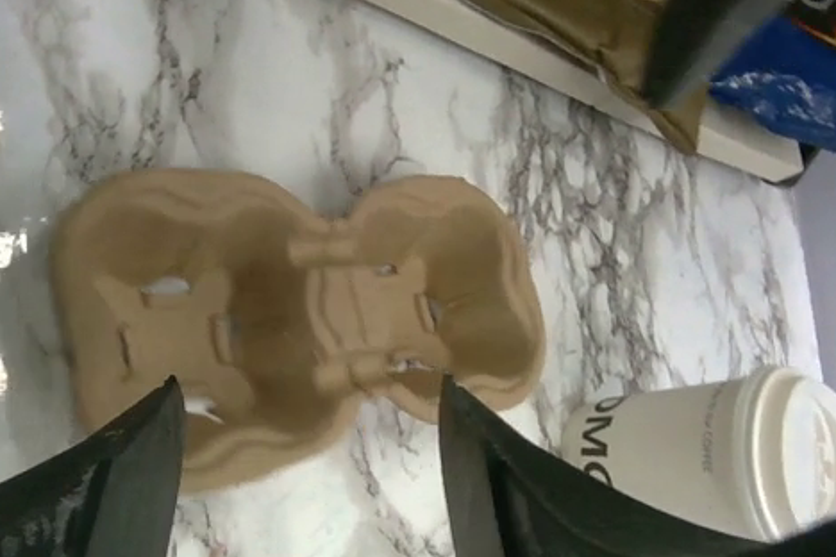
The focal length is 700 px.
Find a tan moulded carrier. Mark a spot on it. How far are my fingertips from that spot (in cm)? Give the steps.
Where the fingertips would meet: at (310, 407), depth ≈ 14.9 cm
Tan moulded carrier: at (288, 315), depth ≈ 25.9 cm
Ahead = object depth − fingertip depth = 25.9 − 14.9 = 11.0 cm
Right of the fingertips ≈ -1.2 cm
Down from the fingertips ≈ -1.9 cm
Straight-line distance = √(ahead² + right² + down²) = √(11.0² + (-1.2)² + (-1.9)²) = 11.2 cm
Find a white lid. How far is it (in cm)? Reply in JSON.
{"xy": [811, 479], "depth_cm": 31.6}
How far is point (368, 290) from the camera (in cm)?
27.0
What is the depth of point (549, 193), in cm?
42.2
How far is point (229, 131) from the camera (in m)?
0.296
